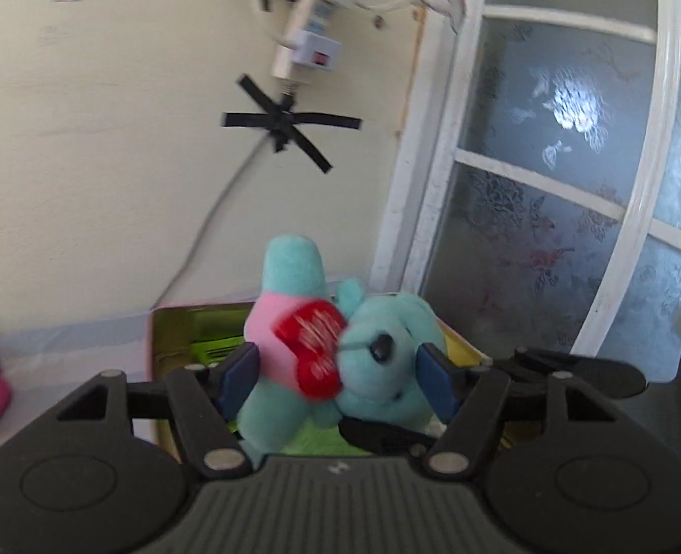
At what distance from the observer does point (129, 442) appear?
61 millimetres

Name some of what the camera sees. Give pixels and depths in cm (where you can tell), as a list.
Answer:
- frosted window [575,189]
- green carton [213,349]: 38.3 cm
- teal plush toy [381,342]
- box [162,342]: 34.7 cm
- taped power strip [305,36]: 38.4 cm

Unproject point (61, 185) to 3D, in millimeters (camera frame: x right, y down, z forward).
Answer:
(-312, -100, 335)

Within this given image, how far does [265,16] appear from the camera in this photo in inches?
15.93

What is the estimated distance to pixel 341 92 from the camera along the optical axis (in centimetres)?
53.6

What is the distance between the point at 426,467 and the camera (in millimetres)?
62

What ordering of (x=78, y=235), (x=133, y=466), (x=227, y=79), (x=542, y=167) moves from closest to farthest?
(x=133, y=466), (x=78, y=235), (x=227, y=79), (x=542, y=167)

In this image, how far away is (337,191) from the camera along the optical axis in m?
0.615

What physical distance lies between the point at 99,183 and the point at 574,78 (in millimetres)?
679

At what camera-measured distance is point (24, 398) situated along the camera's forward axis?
0.255 m

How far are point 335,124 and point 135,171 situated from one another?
1.012ft

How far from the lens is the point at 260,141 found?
1.592 feet

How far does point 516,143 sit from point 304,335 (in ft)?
1.894

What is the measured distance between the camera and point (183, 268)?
0.486 metres

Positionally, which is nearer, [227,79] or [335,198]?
[227,79]

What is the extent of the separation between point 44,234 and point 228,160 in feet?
0.840

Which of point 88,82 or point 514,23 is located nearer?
point 88,82

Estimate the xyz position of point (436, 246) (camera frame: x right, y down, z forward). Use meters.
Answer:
(0.185, -0.057, 0.720)
